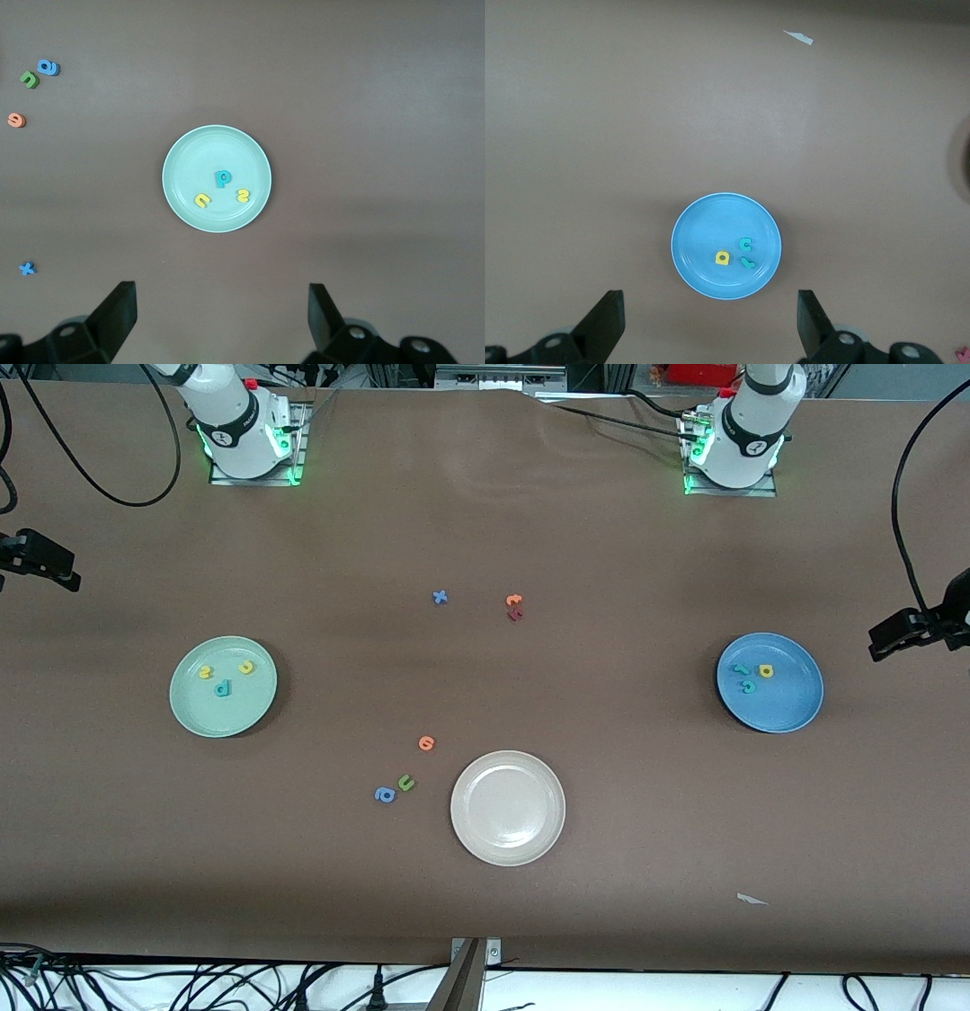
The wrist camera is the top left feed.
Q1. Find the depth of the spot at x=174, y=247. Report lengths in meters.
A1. 0.58 meters.

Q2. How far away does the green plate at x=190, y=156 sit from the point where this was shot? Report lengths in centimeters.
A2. 54 centimeters.

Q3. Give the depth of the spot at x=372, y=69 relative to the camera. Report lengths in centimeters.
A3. 52 centimeters.

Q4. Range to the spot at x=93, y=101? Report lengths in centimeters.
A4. 54 centimeters.

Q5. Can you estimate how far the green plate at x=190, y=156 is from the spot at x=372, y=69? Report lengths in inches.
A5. 14 inches.

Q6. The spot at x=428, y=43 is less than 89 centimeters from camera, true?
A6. Yep.

